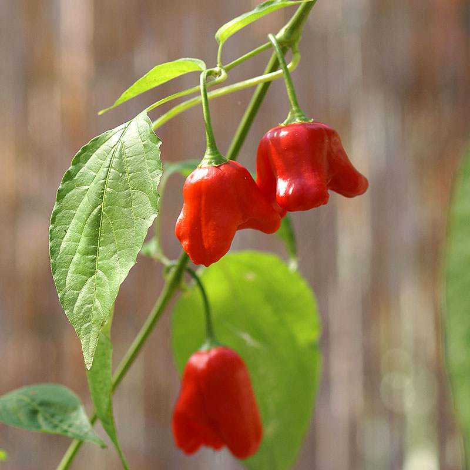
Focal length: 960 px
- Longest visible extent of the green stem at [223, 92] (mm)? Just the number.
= 74
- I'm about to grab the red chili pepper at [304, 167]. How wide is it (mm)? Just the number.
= 46
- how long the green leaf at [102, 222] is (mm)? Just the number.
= 99
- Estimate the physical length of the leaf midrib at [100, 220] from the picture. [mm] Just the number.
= 99
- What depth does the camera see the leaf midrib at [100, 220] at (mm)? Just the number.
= 371
